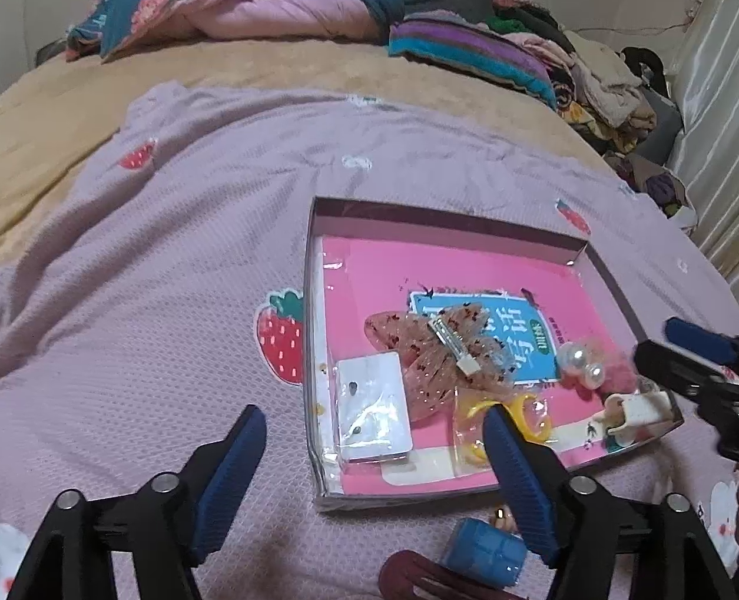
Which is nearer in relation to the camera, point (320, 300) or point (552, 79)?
point (320, 300)

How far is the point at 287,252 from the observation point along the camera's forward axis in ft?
0.933

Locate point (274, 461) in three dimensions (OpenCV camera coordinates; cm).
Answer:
(-5.3, 8.9, 18.4)

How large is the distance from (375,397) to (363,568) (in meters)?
0.100

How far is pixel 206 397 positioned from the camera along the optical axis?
196 mm

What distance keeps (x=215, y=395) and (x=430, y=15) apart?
52.62 inches

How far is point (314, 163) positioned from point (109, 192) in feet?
0.708

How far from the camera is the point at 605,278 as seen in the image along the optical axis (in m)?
0.330

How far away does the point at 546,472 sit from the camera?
0.077 m

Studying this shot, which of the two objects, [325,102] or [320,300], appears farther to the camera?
[325,102]

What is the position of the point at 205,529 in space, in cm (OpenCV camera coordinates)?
(-3.6, 5.0, 6.2)

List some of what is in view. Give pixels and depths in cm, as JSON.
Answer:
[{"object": "blue block", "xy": [484, 552], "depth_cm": 15.0}, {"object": "pink spotted bow clip", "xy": [431, 351], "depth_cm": 22.1}, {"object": "shallow box", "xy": [448, 217], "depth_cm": 31.9}, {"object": "white earring card", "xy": [373, 408], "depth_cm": 20.2}]

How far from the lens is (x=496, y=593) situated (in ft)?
0.477

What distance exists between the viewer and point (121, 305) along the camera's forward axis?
0.712 feet

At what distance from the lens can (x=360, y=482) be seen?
0.181 meters

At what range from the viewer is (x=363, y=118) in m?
0.479

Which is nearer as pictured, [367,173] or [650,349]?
[650,349]

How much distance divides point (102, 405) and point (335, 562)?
16.6 centimetres
